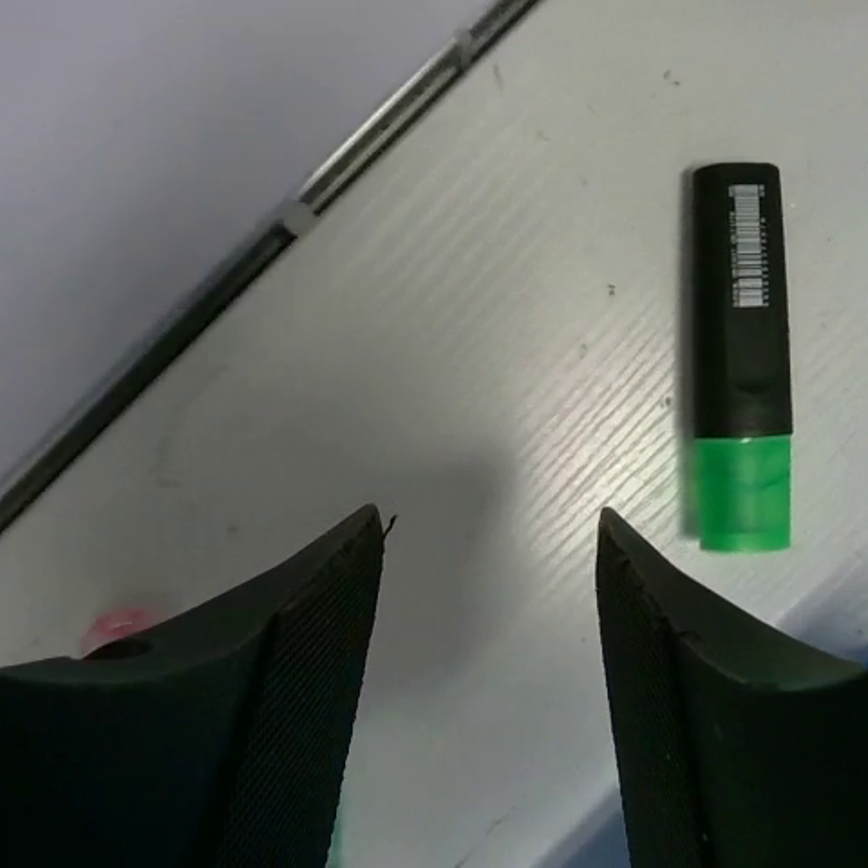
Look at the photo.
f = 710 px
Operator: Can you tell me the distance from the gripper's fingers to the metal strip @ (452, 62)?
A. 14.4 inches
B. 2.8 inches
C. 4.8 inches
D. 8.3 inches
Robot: C
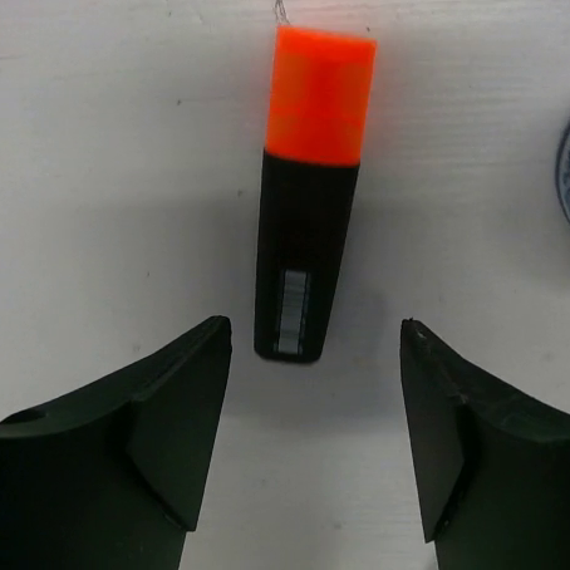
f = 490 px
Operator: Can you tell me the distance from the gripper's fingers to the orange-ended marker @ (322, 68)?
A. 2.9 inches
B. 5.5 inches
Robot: A
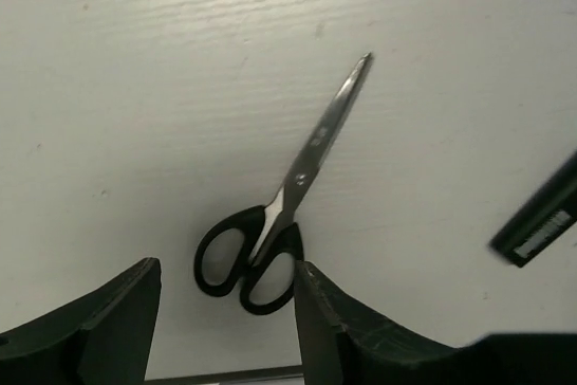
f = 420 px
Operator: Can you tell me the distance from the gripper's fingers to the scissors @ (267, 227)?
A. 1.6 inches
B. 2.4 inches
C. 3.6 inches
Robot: C
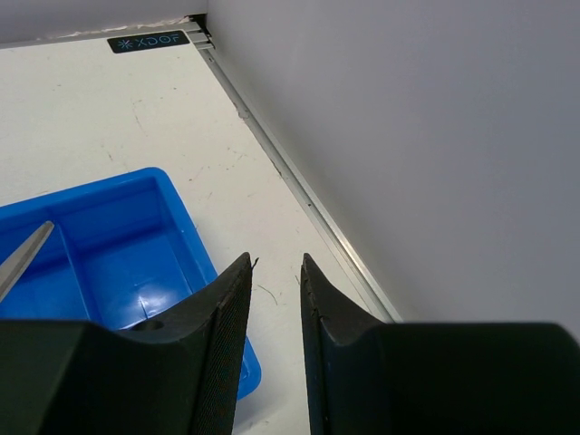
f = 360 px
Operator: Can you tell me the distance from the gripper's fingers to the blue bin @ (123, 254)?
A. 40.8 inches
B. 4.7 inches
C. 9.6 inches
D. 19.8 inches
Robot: C
